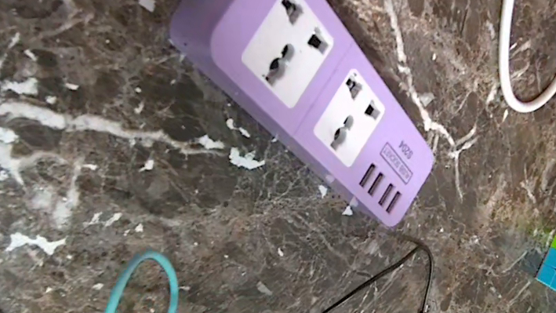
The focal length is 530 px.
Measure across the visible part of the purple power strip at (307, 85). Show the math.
Actual span ≈ 5.2 cm
Endpoints: (269, 128), (350, 37)
Span in the image = sqrt((350 - 269)^2 + (128 - 37)^2) = 122 px
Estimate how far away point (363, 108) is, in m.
0.252
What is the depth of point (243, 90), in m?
0.204
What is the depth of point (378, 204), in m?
0.288
